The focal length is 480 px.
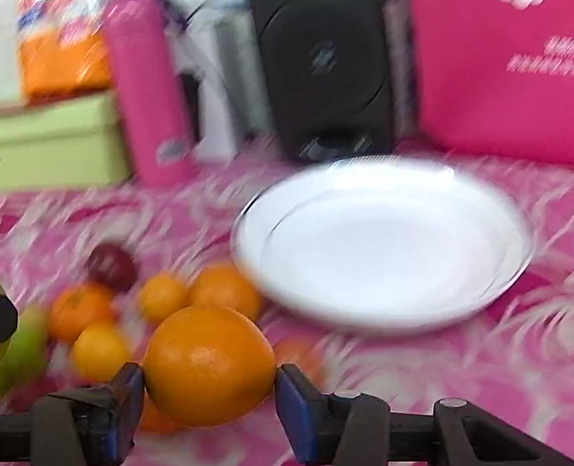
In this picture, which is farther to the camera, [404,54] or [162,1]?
[404,54]

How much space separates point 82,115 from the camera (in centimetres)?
43.3

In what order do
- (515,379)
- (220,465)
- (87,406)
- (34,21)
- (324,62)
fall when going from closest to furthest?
(87,406), (220,465), (515,379), (324,62), (34,21)

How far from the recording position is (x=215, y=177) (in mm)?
463

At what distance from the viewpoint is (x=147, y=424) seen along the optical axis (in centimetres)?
20.8

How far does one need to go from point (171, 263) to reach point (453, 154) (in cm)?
29.0

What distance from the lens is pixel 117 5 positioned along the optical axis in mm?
399

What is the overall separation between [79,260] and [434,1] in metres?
0.373

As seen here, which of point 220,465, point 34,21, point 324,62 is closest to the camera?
point 220,465

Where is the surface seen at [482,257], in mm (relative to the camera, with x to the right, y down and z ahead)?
(135, 15, 315)

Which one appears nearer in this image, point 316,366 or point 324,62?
point 316,366

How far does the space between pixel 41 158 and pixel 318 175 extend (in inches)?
11.63

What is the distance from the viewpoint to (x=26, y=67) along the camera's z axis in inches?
18.84

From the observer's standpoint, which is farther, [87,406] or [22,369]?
[22,369]

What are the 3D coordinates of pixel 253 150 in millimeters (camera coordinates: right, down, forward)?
(-35, -90, 524)

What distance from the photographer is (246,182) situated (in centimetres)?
44.8

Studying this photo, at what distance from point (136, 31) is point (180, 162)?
0.447 ft

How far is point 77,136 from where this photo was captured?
17.59 inches

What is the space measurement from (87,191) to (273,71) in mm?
221

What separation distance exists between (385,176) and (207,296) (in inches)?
7.88

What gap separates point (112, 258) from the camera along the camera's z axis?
0.309 m

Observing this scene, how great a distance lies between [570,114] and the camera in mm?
392

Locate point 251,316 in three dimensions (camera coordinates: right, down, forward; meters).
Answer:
(-0.019, 0.047, 0.270)
